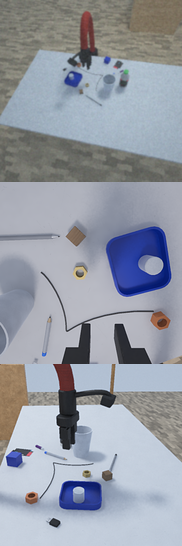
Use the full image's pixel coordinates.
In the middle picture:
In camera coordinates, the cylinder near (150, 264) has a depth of 0.220 m.
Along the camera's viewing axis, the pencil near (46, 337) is 0.294 m out.
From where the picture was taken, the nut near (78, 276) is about 0.259 m away.
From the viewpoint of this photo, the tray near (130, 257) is 0.254 m away.
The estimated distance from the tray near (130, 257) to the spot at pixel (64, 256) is 0.132 m.
